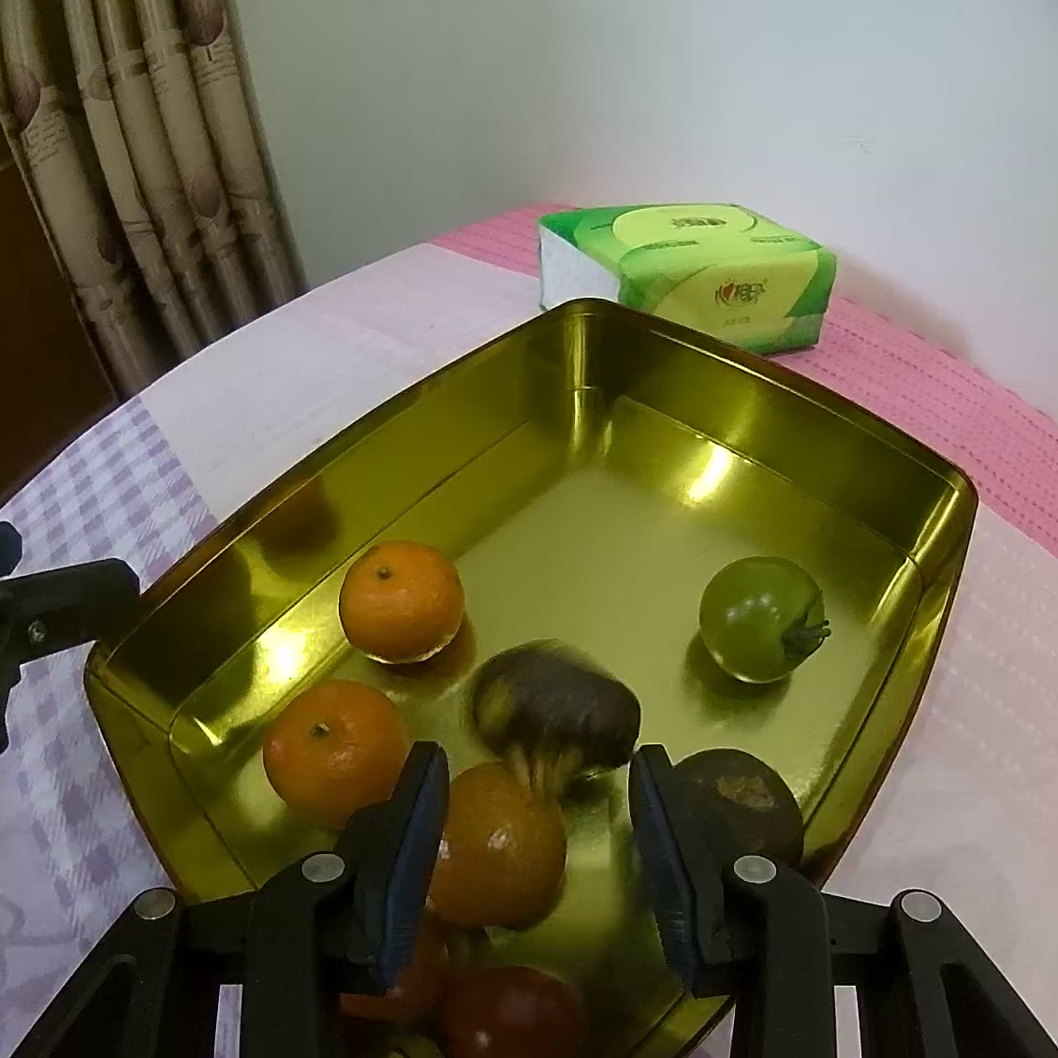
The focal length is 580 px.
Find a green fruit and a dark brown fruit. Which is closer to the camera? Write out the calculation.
Green fruit: at (760, 617), depth ≈ 14.8 cm
Dark brown fruit: at (557, 708), depth ≈ 11.8 cm
Depths: 11.8 < 14.8
Closer to the camera: dark brown fruit
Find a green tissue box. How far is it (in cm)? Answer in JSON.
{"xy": [683, 271], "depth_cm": 21.6}
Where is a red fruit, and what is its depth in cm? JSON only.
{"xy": [515, 1024], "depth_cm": 9.8}
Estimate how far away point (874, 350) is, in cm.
28.1
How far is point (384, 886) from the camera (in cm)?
7.4
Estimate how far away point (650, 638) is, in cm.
17.9
